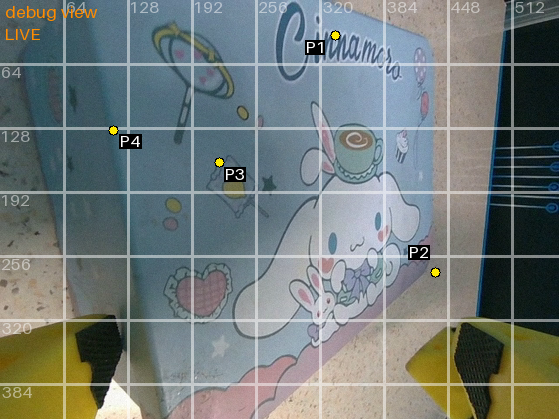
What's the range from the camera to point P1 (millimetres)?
115 millimeters.

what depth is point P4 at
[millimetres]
68 millimeters.

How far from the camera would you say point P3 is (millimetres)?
86 millimeters.

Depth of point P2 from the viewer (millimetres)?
435 millimeters.

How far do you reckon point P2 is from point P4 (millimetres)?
447 millimeters.

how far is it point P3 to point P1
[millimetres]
66 millimeters.

